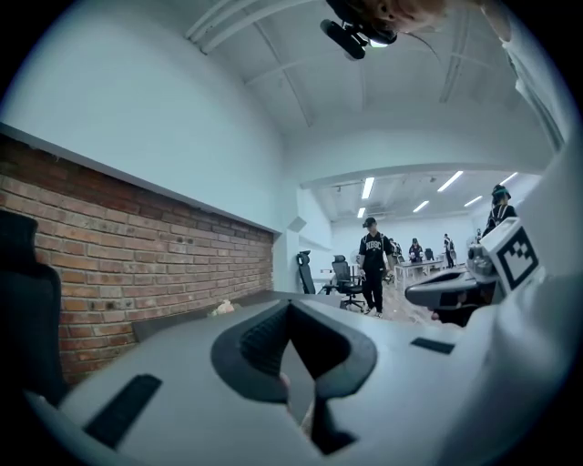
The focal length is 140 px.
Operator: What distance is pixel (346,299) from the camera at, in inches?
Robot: Estimated at 103.3 in.
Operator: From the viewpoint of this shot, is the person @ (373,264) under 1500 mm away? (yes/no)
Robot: no
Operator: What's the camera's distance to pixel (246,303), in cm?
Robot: 93.3 cm, roughly.
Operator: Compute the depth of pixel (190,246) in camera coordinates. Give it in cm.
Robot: The camera is 75.2 cm from pixel (190,246).
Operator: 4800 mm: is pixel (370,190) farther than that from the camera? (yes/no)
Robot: no
